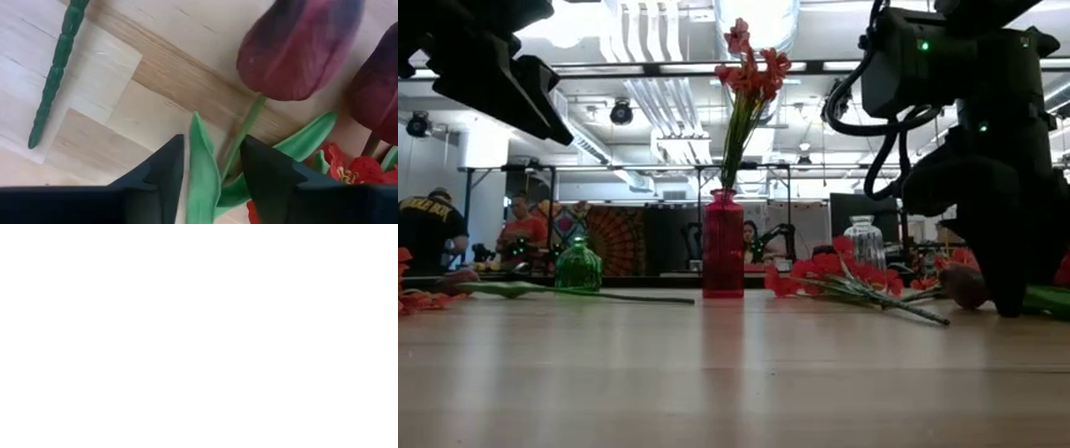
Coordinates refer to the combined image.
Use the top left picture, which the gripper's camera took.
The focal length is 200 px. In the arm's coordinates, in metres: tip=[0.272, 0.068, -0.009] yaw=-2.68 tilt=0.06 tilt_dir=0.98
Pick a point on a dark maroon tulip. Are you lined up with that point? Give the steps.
Dark maroon tulip: at (298, 46)
Spot straight below the gripper: (216, 143)
Gap right in the image ≈ 0.025 m
Gap up in the image ≈ 0.052 m
Image right, in the arm's axes = (cos(yaw), sin(yaw)) = (cos(-2.68), sin(-2.68)) = (-0.895, -0.445)
Image up, in the arm's axes = (-sin(yaw), cos(yaw)) = (0.445, -0.895)
Move = gap right · image right + gap up · image up = 0.025 · (-0.895, -0.445) + 0.052 · (0.445, -0.895) = (0.001, -0.058) m
Target = tip + move = (0.272, 0.068) + (0.001, -0.058) = (0.273, 0.010) m
Distance to move = √(0.001² + (-0.058)²) = 0.058 m
Lined up (within 0.02 m)? 0.058 ≥ 0.02, so no
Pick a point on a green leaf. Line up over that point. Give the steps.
Green leaf: at (202, 168)
Spot straight below the gripper: (216, 143)
Gap right in the image ≈ -0.008 m
Gap up in the image ≈ -0.011 m
Image right, in the arm's axes = (cos(yaw), sin(yaw)) = (cos(-2.68), sin(-2.68)) = (-0.895, -0.445)
Image up, in the arm's axes = (-sin(yaw), cos(yaw)) = (0.445, -0.895)
Move = gap right · image right + gap up · image up = -0.008 · (-0.895, -0.445) + (-0.011) · (0.445, -0.895) = (0.002, 0.013) m
Target = tip + move = (0.272, 0.068) + (0.002, 0.013) = (0.274, 0.081) m
Distance to move = √(0.002² + 0.013²) = 0.013 m
Lined up before moving (within 0.02 m)? 0.013 < 0.02, so yes
